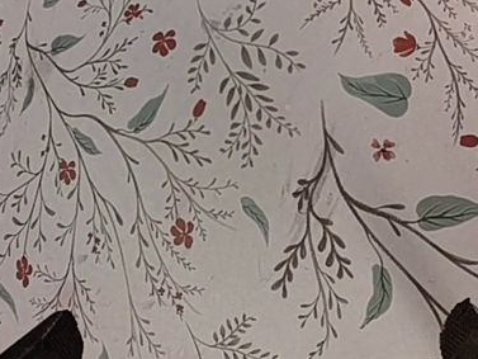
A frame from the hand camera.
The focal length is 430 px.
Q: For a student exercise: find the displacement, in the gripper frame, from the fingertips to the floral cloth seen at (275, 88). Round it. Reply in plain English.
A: In the end effector's own frame, reaching the floral cloth seen at (275, 88) takes a move of 0 inches right, 0 inches up and 5 inches forward.
